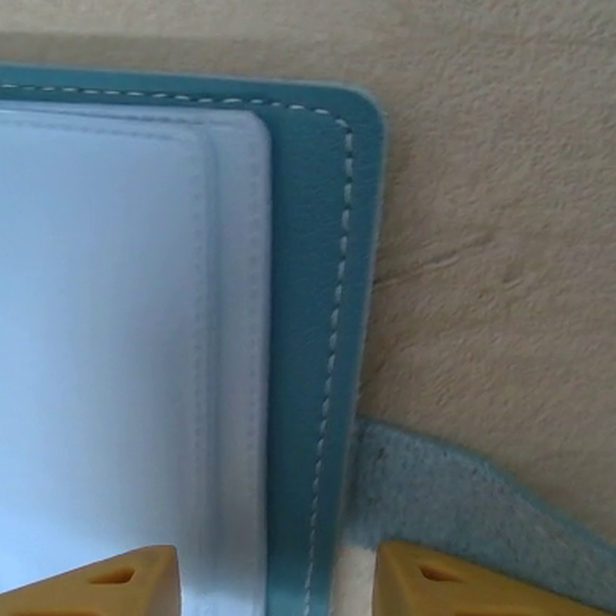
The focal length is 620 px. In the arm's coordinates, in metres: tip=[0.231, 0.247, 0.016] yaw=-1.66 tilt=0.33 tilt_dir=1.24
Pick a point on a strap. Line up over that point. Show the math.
Strap: pixel (515, 526)
Where the gripper would land: (278, 572)
Gap right in the picture ≈ 0.032 m
Gap up in the picture ≈ 0.015 m
Picture right, in the arm's axes = (cos(yaw), sin(yaw)) = (cos(-1.66), sin(-1.66)) = (-0.089, -0.996)
Picture up, in the arm's axes = (-sin(yaw), cos(yaw)) = (0.996, -0.089)
Move = gap right × picture right + gap up × picture up = 0.032 × (-0.089, -0.996) + 0.015 × (0.996, -0.089) = (0.012, -0.033) m
New position = tip + move = (0.231, 0.247) + (0.012, -0.033) = (0.243, 0.214) m
Distance to move = √(0.012² + (-0.033)²) = 0.035 m
Lined up before moving (within 0.02 m)? 0.035 ≥ 0.02, so no
